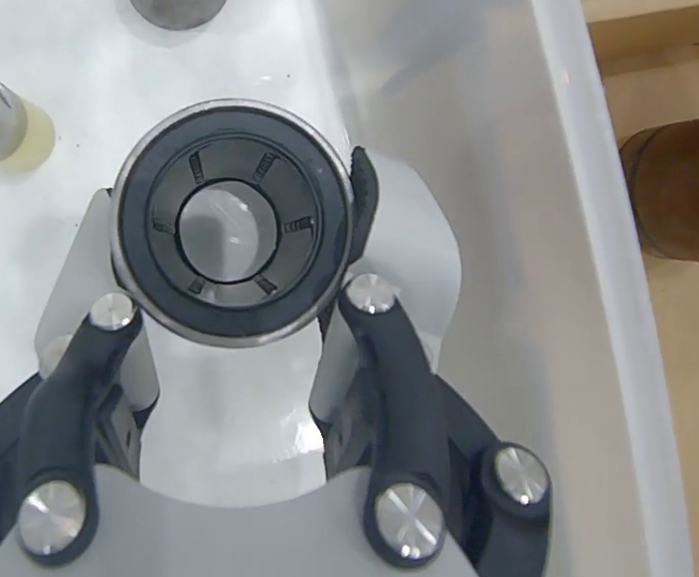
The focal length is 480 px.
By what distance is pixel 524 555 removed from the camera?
0.075 metres

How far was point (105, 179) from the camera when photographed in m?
0.151

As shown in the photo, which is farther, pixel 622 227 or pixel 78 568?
pixel 622 227

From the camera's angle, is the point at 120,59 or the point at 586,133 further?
the point at 120,59

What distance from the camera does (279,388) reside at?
178mm

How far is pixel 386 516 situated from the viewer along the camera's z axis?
65 mm

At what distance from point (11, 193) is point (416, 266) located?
13.9 cm

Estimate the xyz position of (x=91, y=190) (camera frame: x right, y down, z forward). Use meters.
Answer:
(-0.090, -0.032, 0.151)

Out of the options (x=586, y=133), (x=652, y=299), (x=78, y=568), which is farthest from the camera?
(x=652, y=299)

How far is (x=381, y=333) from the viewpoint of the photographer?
88mm

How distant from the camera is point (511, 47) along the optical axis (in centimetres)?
8.4

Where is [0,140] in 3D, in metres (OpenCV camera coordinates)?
(-0.096, -0.039, 0.111)

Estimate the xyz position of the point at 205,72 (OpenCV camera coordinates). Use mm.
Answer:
(-51, -76, 154)

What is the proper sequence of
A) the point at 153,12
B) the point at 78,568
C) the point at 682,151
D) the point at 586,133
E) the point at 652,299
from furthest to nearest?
1. the point at 652,299
2. the point at 682,151
3. the point at 153,12
4. the point at 586,133
5. the point at 78,568

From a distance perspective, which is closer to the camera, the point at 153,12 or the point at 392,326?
the point at 392,326

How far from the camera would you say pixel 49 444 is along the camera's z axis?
0.066 metres

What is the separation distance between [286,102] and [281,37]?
2.4cm

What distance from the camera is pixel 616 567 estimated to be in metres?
0.106

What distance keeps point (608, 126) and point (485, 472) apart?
2.26 inches

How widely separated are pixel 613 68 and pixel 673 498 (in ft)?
0.529

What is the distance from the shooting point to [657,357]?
88 mm

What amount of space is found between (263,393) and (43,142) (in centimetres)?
11.6

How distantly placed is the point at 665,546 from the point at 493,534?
4.1 cm
